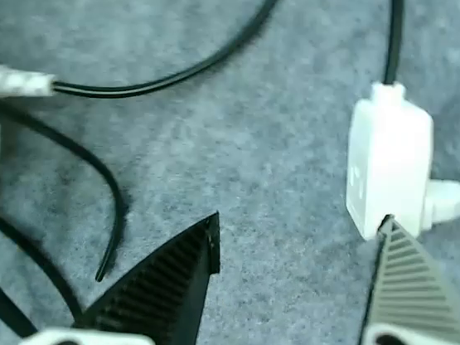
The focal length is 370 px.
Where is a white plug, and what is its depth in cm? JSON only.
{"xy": [392, 131], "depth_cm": 12.1}
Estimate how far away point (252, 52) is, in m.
0.136
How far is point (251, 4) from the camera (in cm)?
13.0
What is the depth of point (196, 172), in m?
0.156
